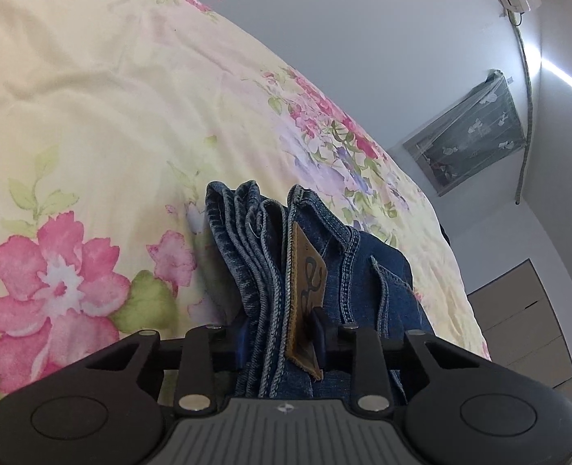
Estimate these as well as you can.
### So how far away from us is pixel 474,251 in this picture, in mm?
2932 mm

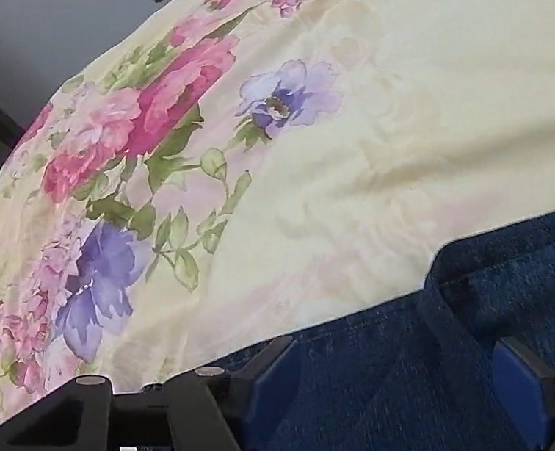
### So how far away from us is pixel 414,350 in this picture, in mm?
232 mm

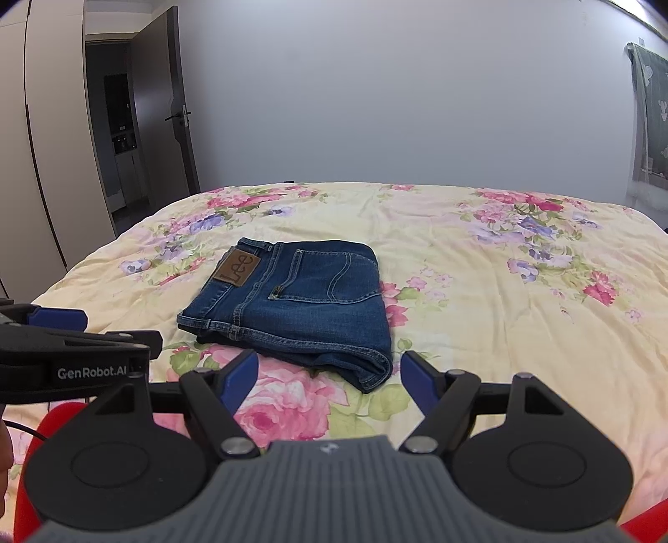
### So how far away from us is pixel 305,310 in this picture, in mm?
389 mm

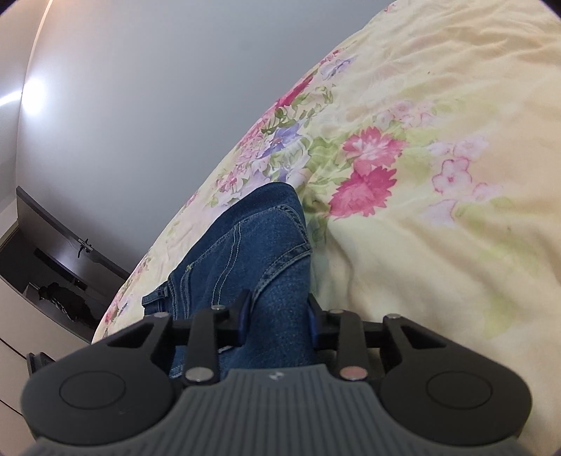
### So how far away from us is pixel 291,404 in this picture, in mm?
46 mm

